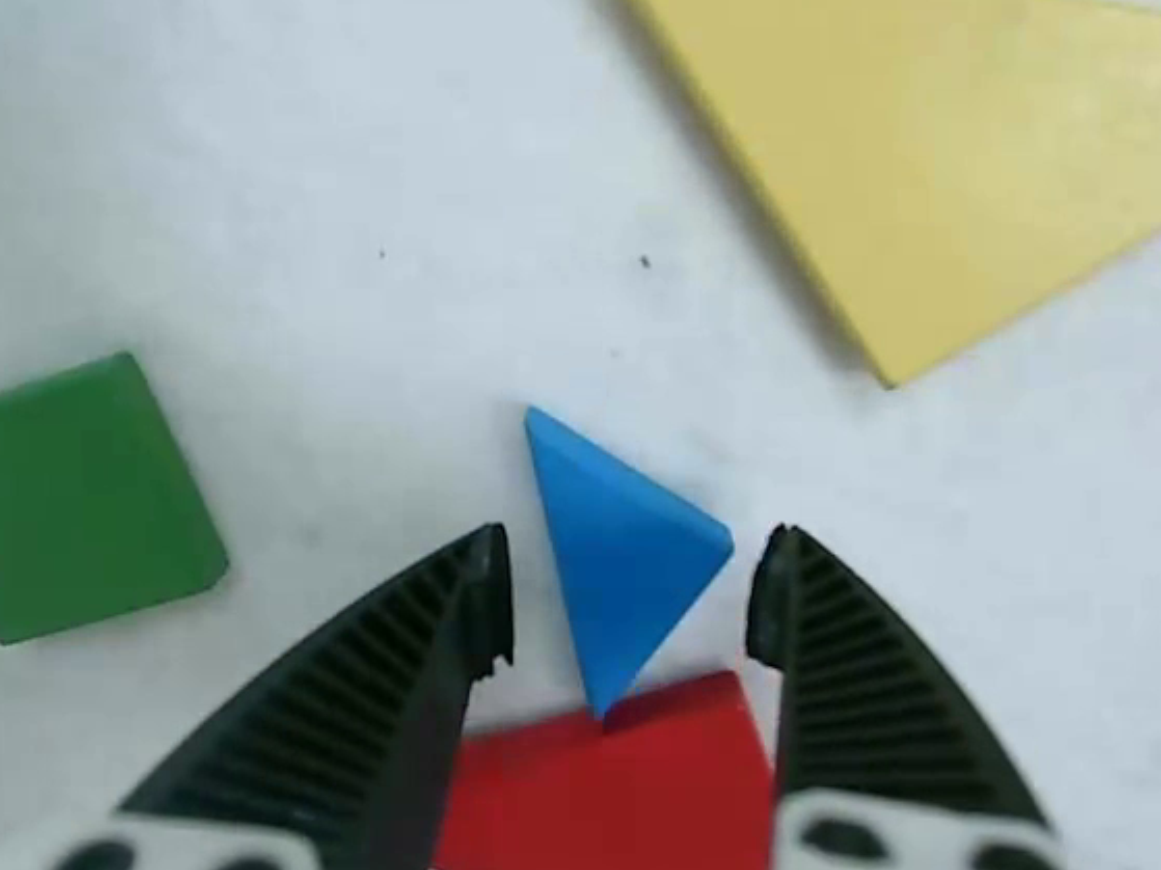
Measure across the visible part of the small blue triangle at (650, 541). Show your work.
Actual size ~ 2.4 cm
Endpoints: (556, 563), (726, 525)
Size in pixels = sqrt((726 - 556)**2 + (563 - 525)**2) = 174 px
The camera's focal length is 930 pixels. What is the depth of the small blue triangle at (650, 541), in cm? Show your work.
Distance = focal length * actual size / size in pixels = 930 * 2.4 / 174 = 12.8 cm
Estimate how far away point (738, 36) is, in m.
0.111
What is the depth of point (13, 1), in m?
0.119
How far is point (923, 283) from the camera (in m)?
0.117
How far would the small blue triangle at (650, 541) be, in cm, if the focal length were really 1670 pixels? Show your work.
Distance = focal length * actual size / size in pixels = 1670 * 2.4 / 174 = 23.0 cm
